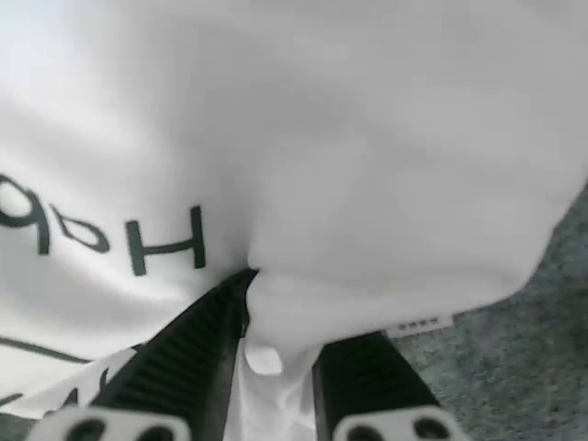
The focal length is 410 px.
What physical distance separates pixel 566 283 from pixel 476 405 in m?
0.07

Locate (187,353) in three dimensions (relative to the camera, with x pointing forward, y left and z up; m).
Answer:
(0.122, 0.034, -0.039)

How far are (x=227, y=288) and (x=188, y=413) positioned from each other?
0.06m

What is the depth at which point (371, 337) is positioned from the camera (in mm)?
132

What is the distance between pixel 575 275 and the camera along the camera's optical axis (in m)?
0.12

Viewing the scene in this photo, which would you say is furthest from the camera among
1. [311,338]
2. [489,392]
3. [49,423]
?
[489,392]

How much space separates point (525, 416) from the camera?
17.1 centimetres

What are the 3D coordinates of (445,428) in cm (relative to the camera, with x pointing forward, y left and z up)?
(9.4, -3.2, -4.7)

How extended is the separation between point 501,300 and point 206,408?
3.68 inches

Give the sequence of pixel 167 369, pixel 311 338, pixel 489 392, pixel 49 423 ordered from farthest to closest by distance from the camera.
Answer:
pixel 489 392, pixel 311 338, pixel 167 369, pixel 49 423

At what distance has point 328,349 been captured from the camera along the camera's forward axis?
128mm

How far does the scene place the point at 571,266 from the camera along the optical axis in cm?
12.0

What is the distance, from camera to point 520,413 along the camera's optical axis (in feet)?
0.55

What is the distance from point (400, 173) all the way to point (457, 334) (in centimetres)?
5.7

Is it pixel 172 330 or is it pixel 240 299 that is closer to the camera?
pixel 172 330

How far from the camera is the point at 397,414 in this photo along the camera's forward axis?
0.316 feet

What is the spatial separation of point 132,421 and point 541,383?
144 millimetres

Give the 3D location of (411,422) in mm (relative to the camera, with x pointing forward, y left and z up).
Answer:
(95, -25, -46)

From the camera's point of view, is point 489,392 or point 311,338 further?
point 489,392

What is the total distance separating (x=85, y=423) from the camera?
0.296 feet

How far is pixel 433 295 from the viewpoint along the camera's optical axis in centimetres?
14.7

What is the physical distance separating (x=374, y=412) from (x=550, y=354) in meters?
0.08
